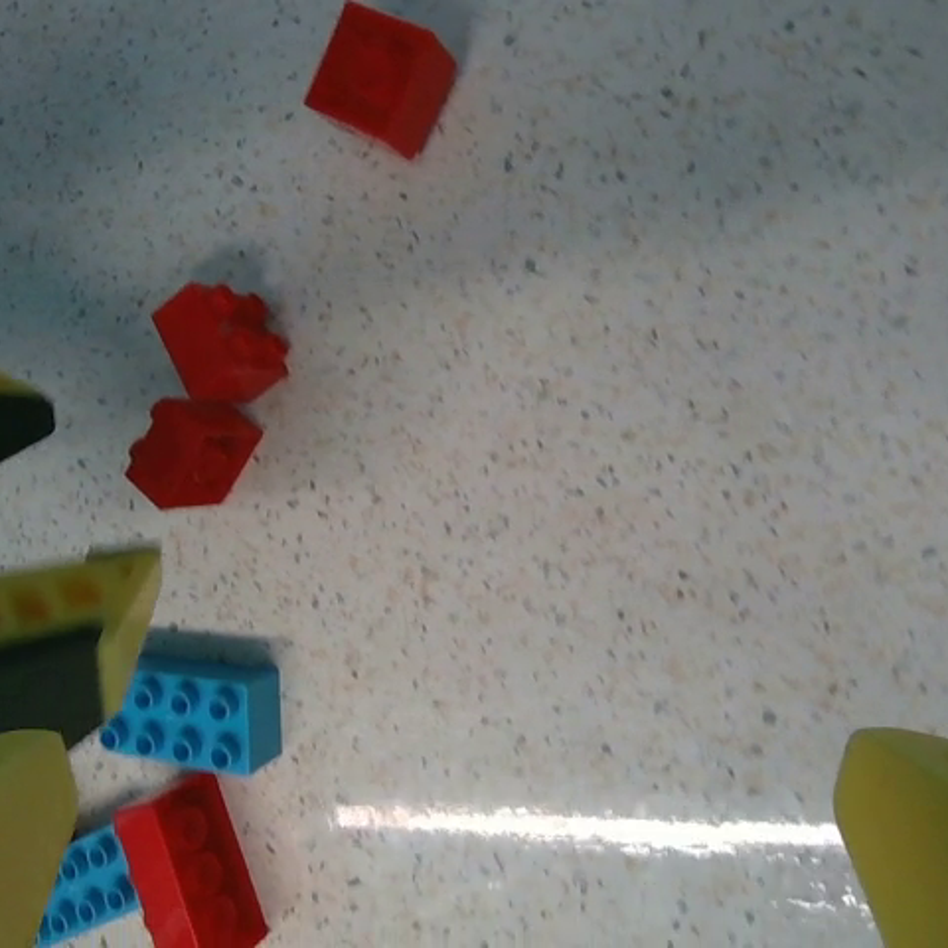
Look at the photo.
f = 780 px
Poking the blue brick @ (198,715) so it moves toward the image's vertical centre line: right or left side?
Answer: Left
For the blue brick @ (198,715) to have a larger x coordinate than the red lego @ (384,79), which way must the x-axis increase across the image: right or left?
Answer: Left
Using the usual image convention with the origin at the top-left corner, which has a greater row index: the blue brick @ (198,715) or the red lego @ (384,79)?
Answer: The blue brick
